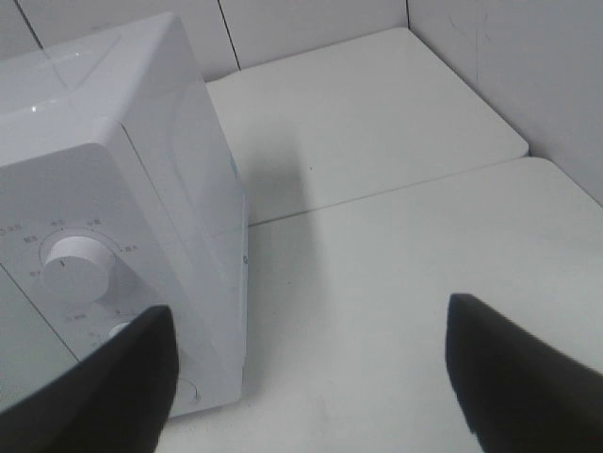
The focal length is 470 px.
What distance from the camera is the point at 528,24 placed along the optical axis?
50.0cm

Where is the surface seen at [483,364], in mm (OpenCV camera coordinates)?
(37, 32, 98)

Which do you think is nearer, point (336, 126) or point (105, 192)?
point (105, 192)

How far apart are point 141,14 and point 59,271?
640 mm

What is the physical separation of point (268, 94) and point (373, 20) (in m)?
0.24

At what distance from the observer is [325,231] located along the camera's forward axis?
0.51 meters

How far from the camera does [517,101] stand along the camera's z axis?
55.5cm

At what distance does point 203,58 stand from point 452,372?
0.82m

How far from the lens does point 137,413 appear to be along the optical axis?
0.10m

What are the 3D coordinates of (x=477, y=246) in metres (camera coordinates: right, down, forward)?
(0.163, 0.035, 0.441)

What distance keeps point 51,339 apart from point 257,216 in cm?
27.4

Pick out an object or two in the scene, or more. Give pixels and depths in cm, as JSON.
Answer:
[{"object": "microwave", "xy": [114, 188], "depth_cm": 24.1}]

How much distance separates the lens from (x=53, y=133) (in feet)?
0.80

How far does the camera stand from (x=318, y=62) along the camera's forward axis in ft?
2.95

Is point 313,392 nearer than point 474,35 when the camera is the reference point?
Yes

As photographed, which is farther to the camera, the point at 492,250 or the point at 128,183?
the point at 492,250

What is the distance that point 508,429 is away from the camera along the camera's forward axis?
0.09m

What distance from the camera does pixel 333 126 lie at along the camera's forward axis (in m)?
0.68
